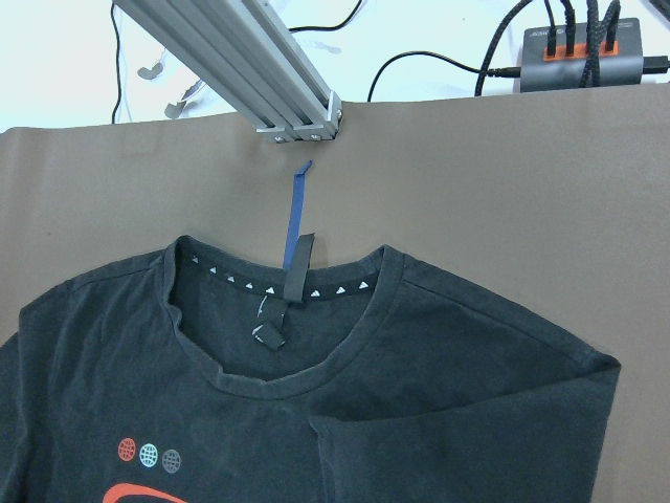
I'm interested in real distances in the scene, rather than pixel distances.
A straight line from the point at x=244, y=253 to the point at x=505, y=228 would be 206 mm long.
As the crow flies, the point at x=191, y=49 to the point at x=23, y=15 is 679 mm.
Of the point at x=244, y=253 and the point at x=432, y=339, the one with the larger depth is the point at x=244, y=253.
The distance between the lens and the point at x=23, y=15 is 764 mm.
